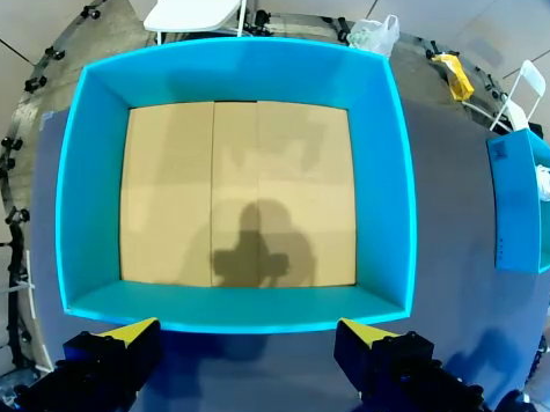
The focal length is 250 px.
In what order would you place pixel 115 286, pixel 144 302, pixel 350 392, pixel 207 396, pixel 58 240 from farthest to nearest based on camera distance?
pixel 350 392 → pixel 207 396 → pixel 115 286 → pixel 144 302 → pixel 58 240

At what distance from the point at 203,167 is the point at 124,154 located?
134 millimetres

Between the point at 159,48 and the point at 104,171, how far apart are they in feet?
0.591

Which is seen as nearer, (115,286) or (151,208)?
(115,286)

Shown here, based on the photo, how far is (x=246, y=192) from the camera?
34.0cm

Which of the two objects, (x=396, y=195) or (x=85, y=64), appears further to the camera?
(x=85, y=64)

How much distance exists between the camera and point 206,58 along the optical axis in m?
0.247

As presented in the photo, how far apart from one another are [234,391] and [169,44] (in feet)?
1.645

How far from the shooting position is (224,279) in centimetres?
32.4

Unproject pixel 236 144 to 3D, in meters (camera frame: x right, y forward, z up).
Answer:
(-0.054, 0.345, 0.091)

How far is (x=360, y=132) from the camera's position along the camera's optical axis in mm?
332

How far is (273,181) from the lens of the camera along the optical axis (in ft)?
1.135

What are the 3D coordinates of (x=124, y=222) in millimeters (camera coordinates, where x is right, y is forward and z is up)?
(-224, 316, -21)

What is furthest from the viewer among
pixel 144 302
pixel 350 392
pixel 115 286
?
pixel 350 392

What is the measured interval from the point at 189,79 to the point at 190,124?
75 mm

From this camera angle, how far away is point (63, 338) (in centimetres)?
28.0

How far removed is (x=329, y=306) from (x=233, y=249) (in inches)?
6.00

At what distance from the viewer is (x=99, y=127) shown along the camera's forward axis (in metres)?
0.252

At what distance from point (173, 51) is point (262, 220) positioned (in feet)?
0.822

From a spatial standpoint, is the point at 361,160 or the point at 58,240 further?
the point at 361,160

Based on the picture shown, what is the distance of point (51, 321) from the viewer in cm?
28.0

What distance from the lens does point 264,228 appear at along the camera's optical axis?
338 millimetres

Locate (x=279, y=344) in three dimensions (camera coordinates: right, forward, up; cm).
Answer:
(1.1, 32.7, -20.7)
